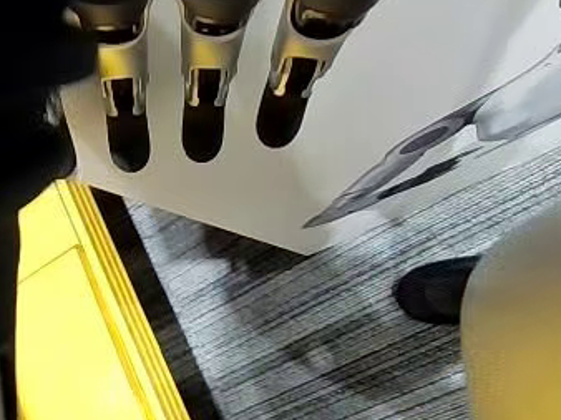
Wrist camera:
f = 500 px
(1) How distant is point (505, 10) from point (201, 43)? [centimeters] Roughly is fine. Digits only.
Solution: 14
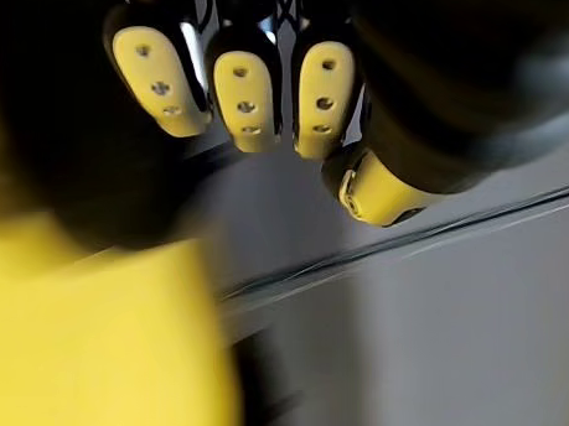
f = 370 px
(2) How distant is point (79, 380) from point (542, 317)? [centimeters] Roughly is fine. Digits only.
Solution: 113
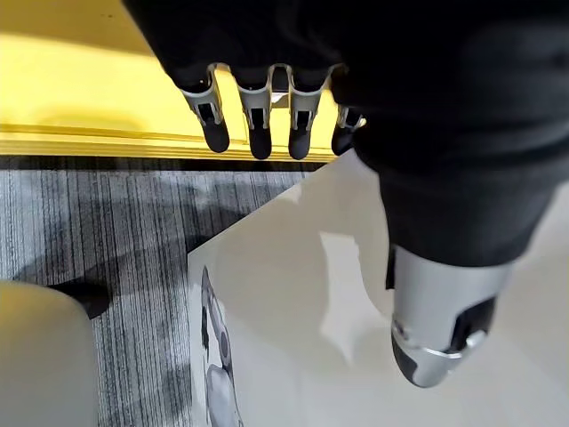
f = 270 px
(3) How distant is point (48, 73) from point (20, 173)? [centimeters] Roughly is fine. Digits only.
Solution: 24
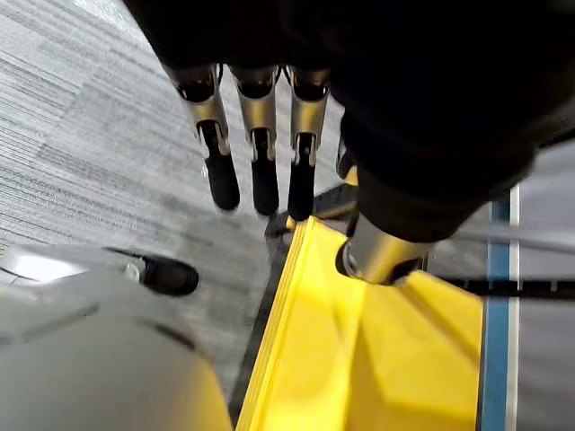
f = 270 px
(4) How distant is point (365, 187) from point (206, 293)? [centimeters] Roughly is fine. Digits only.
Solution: 54
